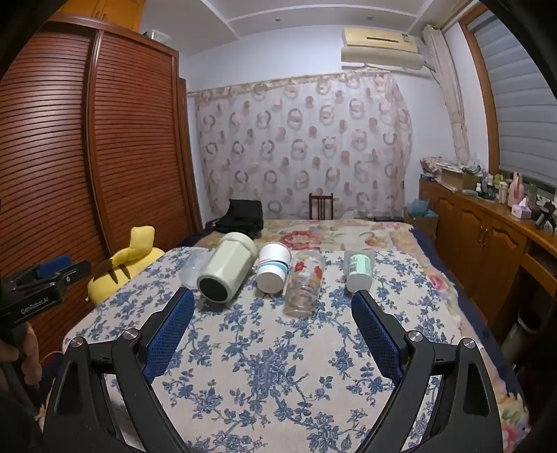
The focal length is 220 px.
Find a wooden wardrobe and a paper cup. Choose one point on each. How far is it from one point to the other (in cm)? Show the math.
Wooden wardrobe: pixel (95, 158), depth ≈ 66.7 cm
Paper cup: pixel (275, 257), depth ≈ 39.6 cm
Difference in the image plane ≈ 87.4 cm
Depth difference = 66.7 − 39.6 = 27.1 cm
Straight-line distance = √(difference in the image plane² + depth difference²) = √(87.4² + 27.1²) = 91.5 cm
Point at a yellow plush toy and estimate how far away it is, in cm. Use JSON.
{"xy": [113, 273], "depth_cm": 62.6}
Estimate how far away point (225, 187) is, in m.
2.329
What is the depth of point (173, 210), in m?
1.279
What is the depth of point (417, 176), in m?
1.834
